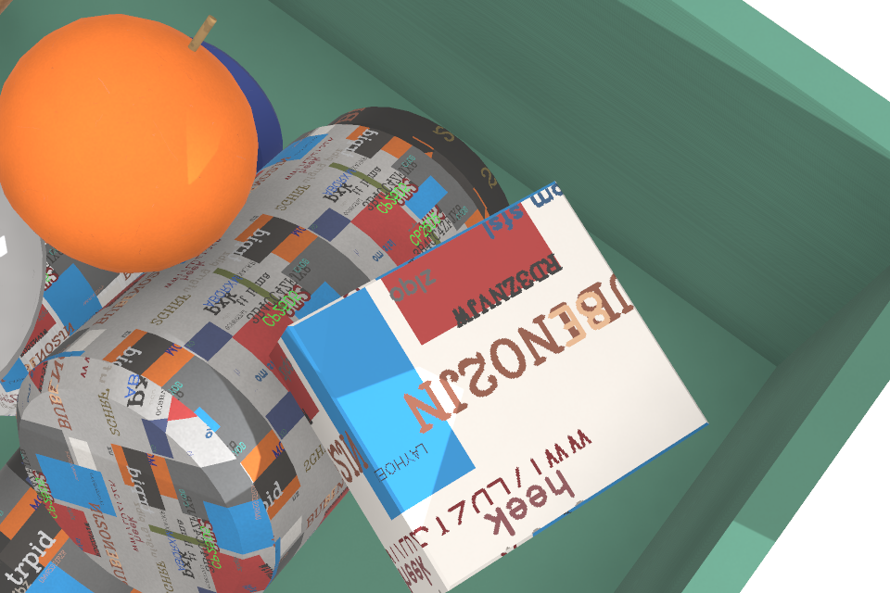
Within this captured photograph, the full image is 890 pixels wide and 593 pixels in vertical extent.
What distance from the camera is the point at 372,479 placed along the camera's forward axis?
0.407m

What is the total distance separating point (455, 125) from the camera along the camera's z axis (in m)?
0.614

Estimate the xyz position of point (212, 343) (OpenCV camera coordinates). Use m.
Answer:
(-0.060, 0.012, 0.428)

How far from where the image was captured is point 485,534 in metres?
0.403

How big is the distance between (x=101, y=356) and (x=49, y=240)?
0.035 meters

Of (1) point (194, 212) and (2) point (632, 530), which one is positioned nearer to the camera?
(1) point (194, 212)

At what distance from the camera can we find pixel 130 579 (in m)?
0.463

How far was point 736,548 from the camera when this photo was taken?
0.375m

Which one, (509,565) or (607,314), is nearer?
(607,314)

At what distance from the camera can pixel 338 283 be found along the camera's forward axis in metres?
0.456

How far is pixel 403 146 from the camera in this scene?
1.632 ft

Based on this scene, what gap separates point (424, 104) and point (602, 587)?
18.8 centimetres

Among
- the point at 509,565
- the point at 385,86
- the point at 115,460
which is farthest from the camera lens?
the point at 385,86

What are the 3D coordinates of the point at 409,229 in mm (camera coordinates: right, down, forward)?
(-10, -19, 479)

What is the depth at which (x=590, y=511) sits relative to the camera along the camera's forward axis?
1.946 ft

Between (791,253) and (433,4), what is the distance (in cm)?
13.5

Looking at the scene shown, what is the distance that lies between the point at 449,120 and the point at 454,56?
68mm
